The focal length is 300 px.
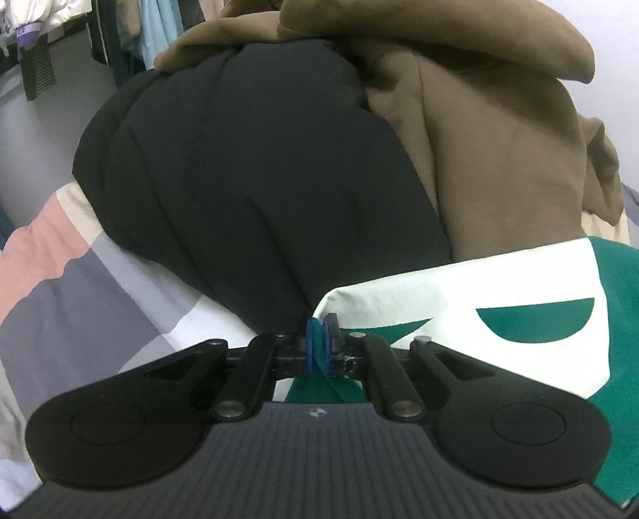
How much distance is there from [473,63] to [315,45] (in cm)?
11.1

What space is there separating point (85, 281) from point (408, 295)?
25.5 cm

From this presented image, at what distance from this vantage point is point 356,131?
0.146 m

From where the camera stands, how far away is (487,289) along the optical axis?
0.125 meters

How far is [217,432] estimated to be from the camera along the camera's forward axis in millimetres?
51

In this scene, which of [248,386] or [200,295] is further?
[200,295]

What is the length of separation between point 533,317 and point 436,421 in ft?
0.319

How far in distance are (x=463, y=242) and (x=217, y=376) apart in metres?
0.133

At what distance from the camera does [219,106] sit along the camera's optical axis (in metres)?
0.163

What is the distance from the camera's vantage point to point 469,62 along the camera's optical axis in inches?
6.20

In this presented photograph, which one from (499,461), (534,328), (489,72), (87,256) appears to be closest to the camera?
(499,461)

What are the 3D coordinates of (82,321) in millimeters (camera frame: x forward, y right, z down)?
(174, -192, 50)

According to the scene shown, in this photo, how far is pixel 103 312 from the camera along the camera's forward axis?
0.605 ft

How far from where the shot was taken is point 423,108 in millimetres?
157

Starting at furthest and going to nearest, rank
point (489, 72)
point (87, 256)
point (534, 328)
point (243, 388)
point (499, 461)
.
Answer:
1. point (87, 256)
2. point (489, 72)
3. point (534, 328)
4. point (243, 388)
5. point (499, 461)

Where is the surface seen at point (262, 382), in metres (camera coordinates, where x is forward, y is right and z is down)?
(0.073, -0.017, 0.033)

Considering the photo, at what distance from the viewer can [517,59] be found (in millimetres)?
138

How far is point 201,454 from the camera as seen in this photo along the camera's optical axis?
0.146ft

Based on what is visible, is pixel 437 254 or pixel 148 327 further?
pixel 148 327

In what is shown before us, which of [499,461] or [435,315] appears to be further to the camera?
[435,315]

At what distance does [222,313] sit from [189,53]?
0.215m

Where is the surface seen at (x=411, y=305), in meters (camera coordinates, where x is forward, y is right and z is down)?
(0.132, 0.040, 0.022)

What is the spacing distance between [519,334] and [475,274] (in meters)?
0.037
